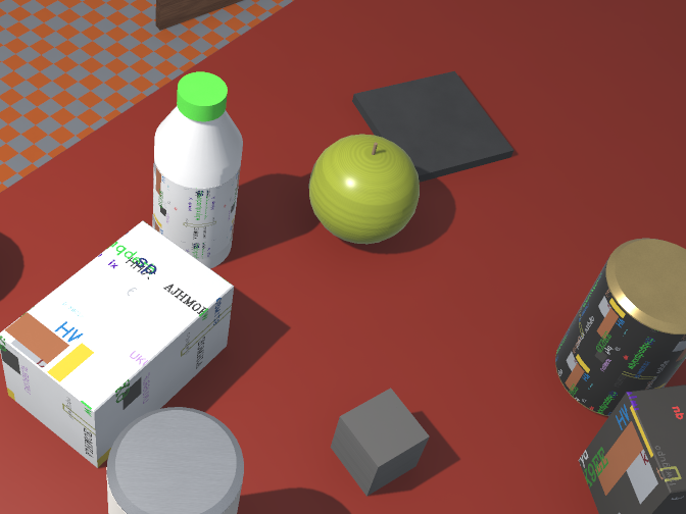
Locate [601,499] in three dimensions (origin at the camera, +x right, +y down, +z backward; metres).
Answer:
(0.163, 0.153, -0.657)

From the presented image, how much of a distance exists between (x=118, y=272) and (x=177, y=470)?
17.1 cm

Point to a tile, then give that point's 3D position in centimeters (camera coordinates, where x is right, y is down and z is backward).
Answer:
(434, 124), at (7.4, -10.7, -84.9)

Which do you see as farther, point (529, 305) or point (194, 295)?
point (529, 305)

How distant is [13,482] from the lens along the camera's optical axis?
0.617m

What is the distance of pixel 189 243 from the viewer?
70.6cm

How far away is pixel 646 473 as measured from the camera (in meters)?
0.601

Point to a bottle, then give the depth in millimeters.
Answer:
[198,170], 651 millimeters

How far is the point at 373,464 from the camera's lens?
620mm

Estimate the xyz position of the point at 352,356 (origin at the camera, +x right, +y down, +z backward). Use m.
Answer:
(0.007, 0.067, -0.708)

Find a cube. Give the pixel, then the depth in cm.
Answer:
(379, 441), 62.6 cm

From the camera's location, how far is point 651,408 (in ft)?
2.006

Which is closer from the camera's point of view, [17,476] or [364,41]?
[17,476]

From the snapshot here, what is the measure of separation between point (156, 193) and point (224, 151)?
6.4 centimetres

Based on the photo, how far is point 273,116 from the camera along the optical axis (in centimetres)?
83.8

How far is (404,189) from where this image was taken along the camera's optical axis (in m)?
0.726

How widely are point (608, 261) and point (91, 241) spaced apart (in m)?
0.352

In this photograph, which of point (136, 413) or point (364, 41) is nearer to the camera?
point (136, 413)

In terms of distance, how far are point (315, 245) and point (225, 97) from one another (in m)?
0.166

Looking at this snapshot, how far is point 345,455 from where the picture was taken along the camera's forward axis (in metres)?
0.648

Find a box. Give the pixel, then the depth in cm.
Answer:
[116,340], 60.7 cm
